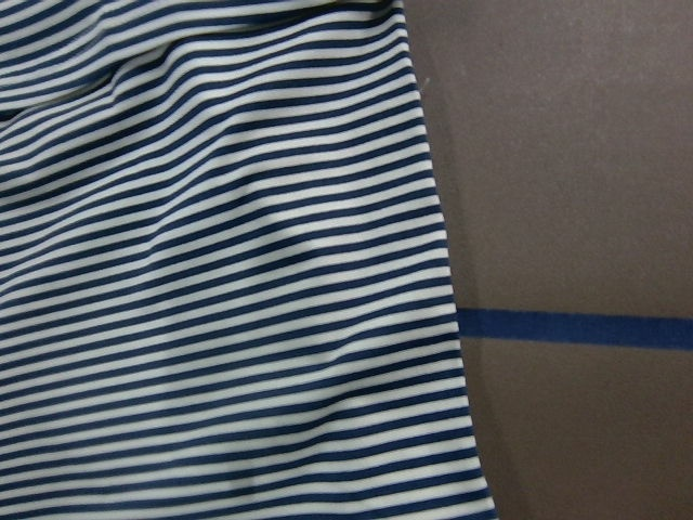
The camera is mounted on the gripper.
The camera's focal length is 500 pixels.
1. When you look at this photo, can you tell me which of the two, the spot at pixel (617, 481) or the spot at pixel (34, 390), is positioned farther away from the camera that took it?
The spot at pixel (34, 390)
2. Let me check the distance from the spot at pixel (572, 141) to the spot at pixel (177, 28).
Roughly 6.2 inches
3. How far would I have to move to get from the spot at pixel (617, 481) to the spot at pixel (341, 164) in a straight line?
Roughly 5.5 inches
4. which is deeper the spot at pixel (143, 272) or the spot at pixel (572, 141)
The spot at pixel (143, 272)
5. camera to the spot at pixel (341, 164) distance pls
Roughly 7.4 inches
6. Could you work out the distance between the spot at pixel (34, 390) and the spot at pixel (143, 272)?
Roughly 2.8 inches
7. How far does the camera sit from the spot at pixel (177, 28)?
Roughly 7.9 inches
